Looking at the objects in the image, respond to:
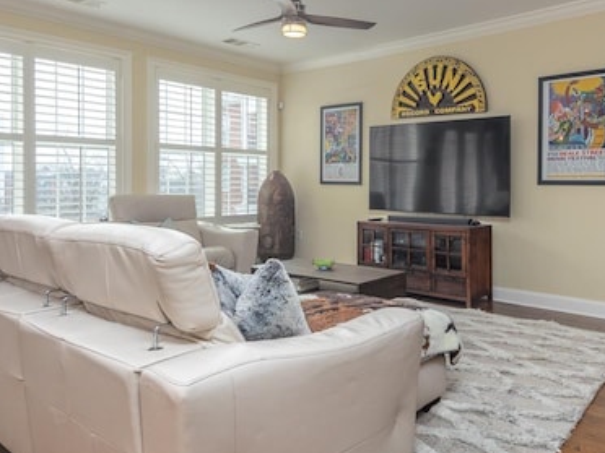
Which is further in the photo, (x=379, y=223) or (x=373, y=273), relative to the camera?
(x=379, y=223)

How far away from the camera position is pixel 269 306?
1.70 metres

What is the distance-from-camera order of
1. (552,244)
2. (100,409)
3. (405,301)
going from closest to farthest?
1. (100,409)
2. (405,301)
3. (552,244)

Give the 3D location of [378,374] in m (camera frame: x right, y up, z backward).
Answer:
(0.24, -0.46, -1.66)

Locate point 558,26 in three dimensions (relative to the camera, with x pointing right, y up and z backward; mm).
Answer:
(2150, 1682, -4258)

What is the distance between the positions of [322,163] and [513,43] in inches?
101

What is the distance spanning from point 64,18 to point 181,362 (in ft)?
15.1

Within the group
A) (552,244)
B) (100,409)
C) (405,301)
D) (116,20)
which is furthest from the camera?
(116,20)

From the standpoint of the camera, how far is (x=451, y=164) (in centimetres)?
491

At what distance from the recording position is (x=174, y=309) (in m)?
1.48

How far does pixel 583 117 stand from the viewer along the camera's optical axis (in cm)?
411

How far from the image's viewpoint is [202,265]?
4.93 feet

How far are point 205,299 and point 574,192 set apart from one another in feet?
12.3

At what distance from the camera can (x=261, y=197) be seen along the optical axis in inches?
249

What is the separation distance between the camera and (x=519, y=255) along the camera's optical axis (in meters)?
4.60

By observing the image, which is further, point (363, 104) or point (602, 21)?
point (363, 104)

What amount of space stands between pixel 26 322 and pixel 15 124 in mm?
3535

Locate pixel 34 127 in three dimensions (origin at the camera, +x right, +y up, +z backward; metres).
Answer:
(-2.24, 0.85, -4.95)

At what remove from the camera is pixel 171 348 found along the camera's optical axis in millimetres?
1468

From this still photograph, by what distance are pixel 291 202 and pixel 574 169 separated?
3192 millimetres

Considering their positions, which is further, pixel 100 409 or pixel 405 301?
pixel 405 301

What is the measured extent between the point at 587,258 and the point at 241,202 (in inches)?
155

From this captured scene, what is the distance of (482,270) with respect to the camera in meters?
4.64
